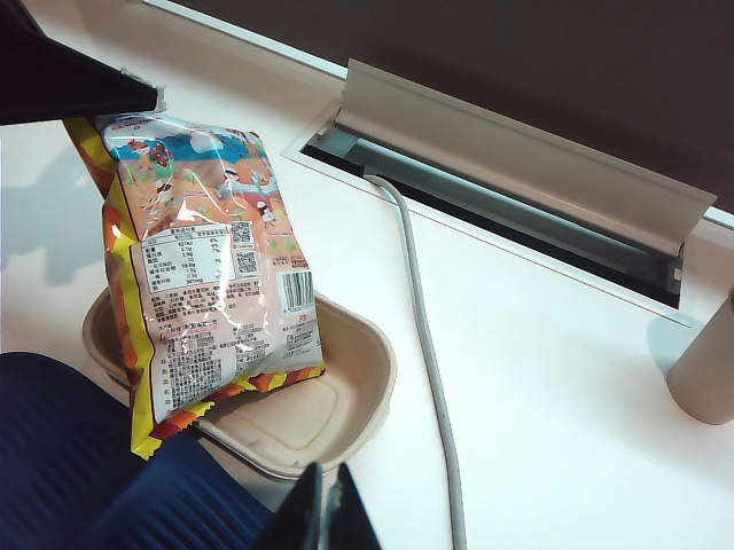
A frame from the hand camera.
how far away is the white tabletop near 551,379 from the camera in this shot
(Unit: inches)
15.2
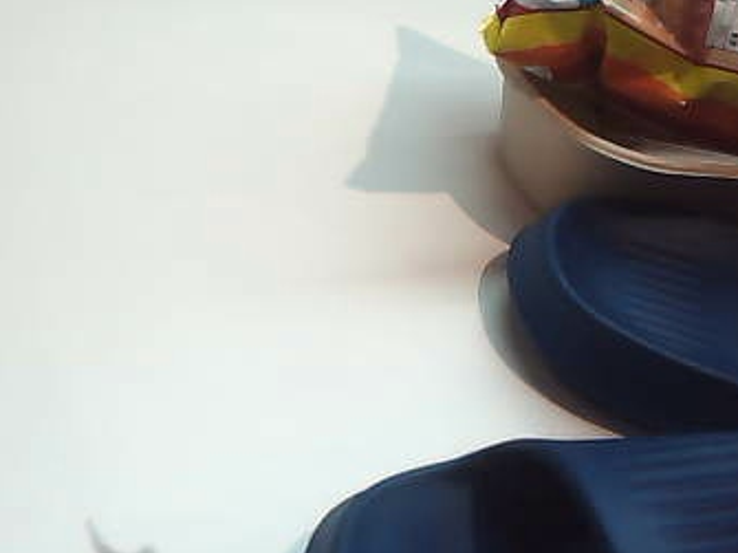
how far away is the box near 576,153 from the camera in this shot
(Unit: inches)
13.5
